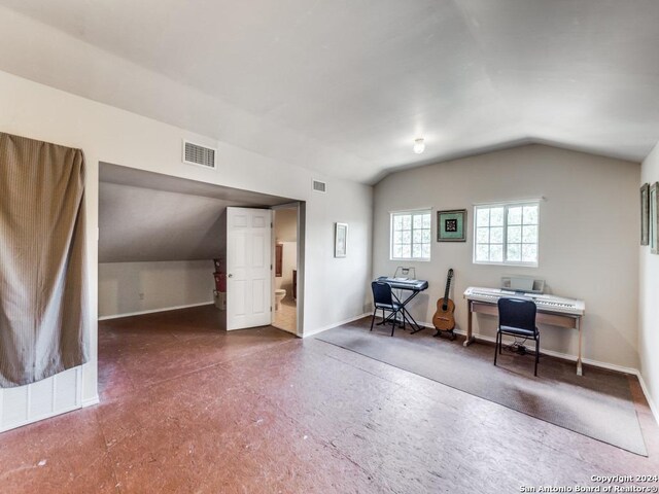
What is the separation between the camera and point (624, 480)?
165 cm

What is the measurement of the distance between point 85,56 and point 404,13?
86.3 inches

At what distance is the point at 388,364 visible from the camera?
324cm

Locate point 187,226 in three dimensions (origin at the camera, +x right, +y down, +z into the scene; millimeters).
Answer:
(-2413, -342, 4633)

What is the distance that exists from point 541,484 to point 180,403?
2675 millimetres

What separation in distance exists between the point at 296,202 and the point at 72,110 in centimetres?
254

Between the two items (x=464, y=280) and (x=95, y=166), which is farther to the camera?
(x=464, y=280)

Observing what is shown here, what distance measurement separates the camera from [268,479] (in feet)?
5.34

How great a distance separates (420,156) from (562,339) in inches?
121

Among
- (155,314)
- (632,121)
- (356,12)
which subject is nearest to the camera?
(356,12)

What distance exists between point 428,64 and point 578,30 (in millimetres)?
853

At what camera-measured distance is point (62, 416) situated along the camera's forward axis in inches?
86.0

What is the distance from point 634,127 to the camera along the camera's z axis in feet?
7.39

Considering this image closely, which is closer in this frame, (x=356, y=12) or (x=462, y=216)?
(x=356, y=12)

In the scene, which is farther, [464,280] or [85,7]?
[464,280]

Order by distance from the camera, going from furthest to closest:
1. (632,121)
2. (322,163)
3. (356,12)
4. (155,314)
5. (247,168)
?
1. (155,314)
2. (322,163)
3. (247,168)
4. (632,121)
5. (356,12)

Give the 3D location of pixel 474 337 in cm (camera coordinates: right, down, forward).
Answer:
(221, 138, 415)

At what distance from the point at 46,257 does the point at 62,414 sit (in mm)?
1287

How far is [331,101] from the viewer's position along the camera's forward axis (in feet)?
8.38

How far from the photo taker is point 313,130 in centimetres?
318

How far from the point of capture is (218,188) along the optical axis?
130 inches

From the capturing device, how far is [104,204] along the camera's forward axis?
140 inches

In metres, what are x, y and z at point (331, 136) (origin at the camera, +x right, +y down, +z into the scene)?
(0.02, -1.37, 3.36)
